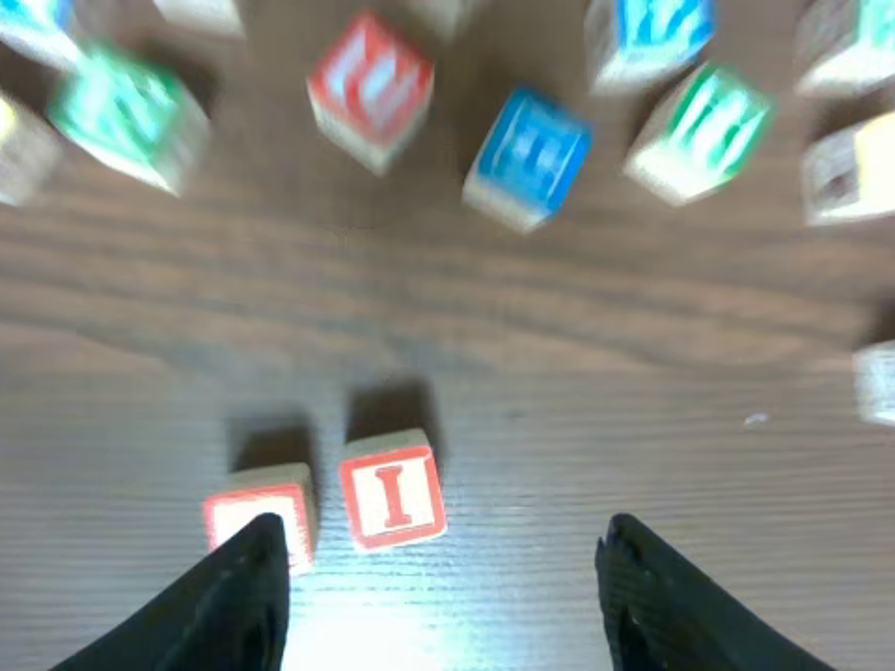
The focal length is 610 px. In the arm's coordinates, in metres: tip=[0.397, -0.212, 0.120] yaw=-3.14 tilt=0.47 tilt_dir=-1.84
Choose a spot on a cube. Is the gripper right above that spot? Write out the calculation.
Cube: at (386, 468)
Spot straight below the gripper: (388, 426)
Error right in the image ≈ -0.002 m
Error up in the image ≈ -0.009 m
Image right, in the arm's axes = (cos(yaw), sin(yaw)) = (cos(-3.14), sin(-3.14)) = (-1.000, -0.002)
Image up, in the arm's axes = (-sin(yaw), cos(yaw)) = (0.002, -1.000)
Move = error right × image right + error up × image up = -0.002 × (-1.000, -0.002) + (-0.009) × (0.002, -1.000) = (0.002, 0.009) m
Goal = tip + move = (0.397, -0.212) + (0.002, 0.009) = (0.399, -0.203) m
Distance to move = √(0.002² + 0.009²) = 0.009 m
Lined up (within 0.02 m)? 0.009 < 0.02, so yes
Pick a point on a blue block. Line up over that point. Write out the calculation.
Blue block: at (539, 142)
Spot straight below the gripper: (388, 426)
Error right in the image ≈ 0.046 m
Error up in the image ≈ 0.097 m
Image right, in the arm's axes = (cos(yaw), sin(yaw)) = (cos(-3.14), sin(-3.14)) = (-1.000, -0.002)
Image up, in the arm's axes = (-sin(yaw), cos(yaw)) = (0.002, -1.000)
Move = error right × image right + error up × image up = 0.046 × (-1.000, -0.002) + 0.097 × (0.002, -1.000) = (-0.046, -0.097) m
Goal = tip + move = (0.397, -0.212) + (-0.046, -0.097) = (0.351, -0.309) m
Distance to move = √((-0.046)² + (-0.097)²) = 0.107 m
Lined up to begin with (within 0.02 m)? 0.107 ≥ 0.02, so no
